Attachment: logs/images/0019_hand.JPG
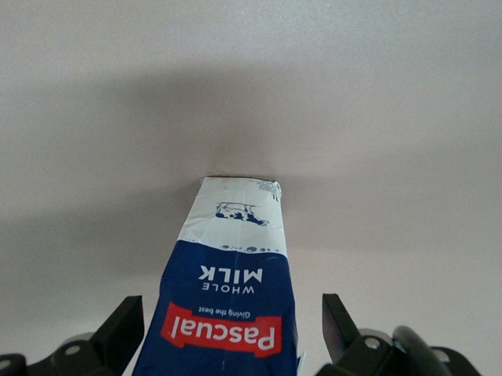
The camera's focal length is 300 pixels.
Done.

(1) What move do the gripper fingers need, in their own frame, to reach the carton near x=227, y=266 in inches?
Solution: 0.1 left, 0.7 up, 0.2 forward
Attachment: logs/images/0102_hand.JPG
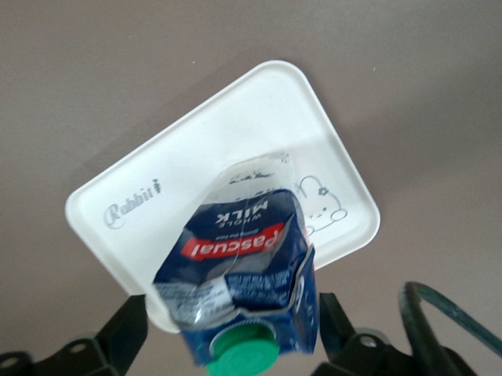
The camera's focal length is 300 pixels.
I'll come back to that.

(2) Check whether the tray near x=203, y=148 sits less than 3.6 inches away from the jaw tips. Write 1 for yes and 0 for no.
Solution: 0
